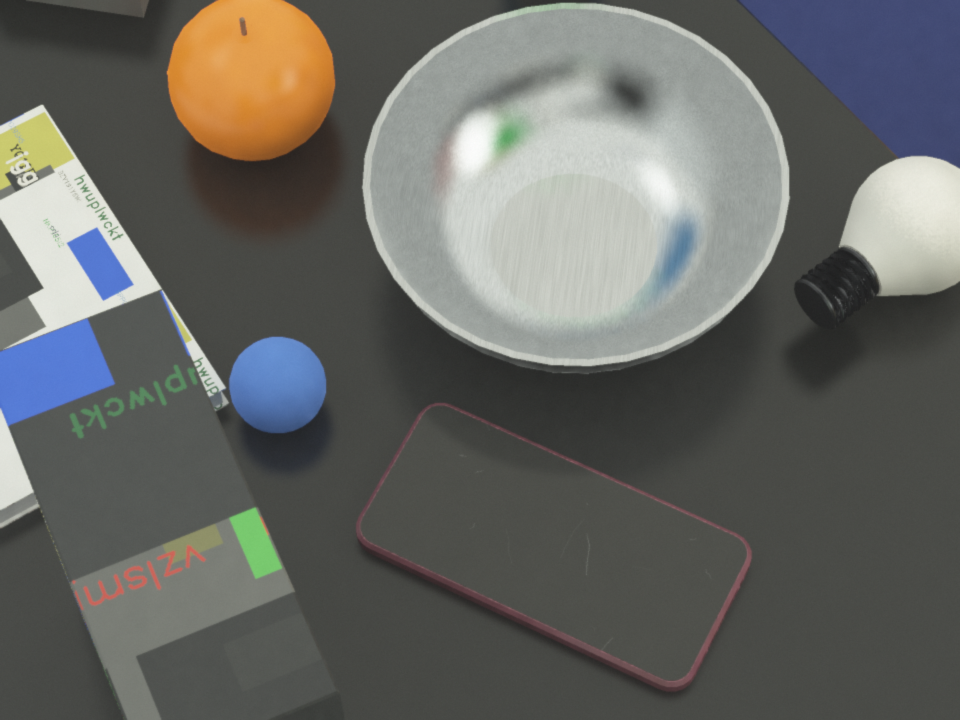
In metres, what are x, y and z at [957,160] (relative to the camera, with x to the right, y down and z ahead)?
(0.391, -0.163, 2.139)

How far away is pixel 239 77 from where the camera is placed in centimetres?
109.9

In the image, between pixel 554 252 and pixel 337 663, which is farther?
pixel 554 252

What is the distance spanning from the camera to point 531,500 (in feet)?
3.493

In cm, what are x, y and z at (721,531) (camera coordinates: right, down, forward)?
(9.8, 6.9, 105.7)

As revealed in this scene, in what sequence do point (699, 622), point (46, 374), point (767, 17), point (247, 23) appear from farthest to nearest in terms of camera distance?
point (767, 17) → point (247, 23) → point (699, 622) → point (46, 374)

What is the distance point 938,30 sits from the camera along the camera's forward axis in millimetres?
2200

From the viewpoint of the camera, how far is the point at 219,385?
1.084m

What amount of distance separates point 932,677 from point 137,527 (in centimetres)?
35.6

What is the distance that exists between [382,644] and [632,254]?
206 mm

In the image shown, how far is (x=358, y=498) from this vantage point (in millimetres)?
1075

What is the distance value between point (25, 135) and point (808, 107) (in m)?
0.345

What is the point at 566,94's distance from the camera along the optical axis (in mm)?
1141

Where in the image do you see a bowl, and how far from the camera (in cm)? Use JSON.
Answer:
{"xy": [576, 186], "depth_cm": 113.9}

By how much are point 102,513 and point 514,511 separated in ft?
0.849

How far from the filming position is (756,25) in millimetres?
1183

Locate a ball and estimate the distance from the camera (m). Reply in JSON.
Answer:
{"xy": [277, 385], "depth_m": 1.058}

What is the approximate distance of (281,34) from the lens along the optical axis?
110.7cm

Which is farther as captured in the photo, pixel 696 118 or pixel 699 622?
pixel 696 118
